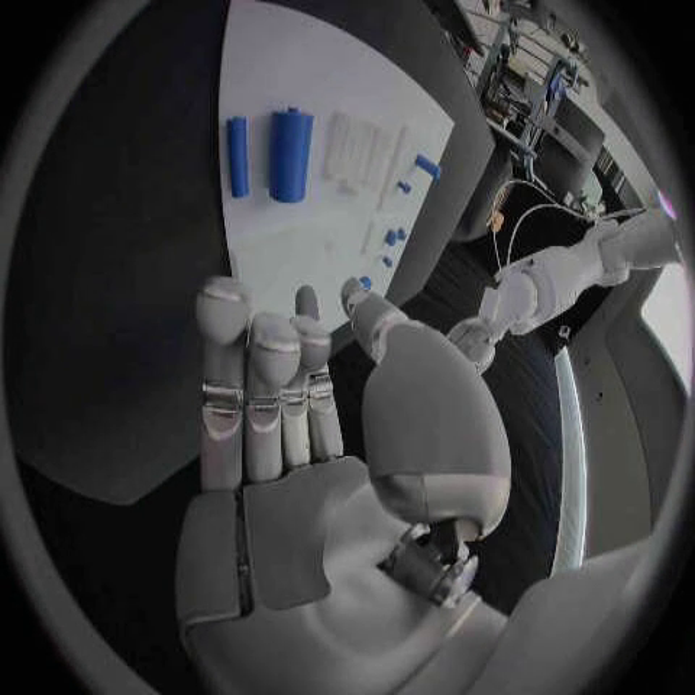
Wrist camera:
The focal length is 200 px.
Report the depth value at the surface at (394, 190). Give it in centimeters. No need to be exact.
26 cm

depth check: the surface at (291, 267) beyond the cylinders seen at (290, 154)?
yes

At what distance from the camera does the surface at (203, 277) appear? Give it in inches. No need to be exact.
6 in

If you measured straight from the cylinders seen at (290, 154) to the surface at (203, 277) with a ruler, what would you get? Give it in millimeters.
125 mm

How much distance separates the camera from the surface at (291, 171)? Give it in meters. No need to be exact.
0.12 m

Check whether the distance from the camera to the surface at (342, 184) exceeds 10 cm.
yes

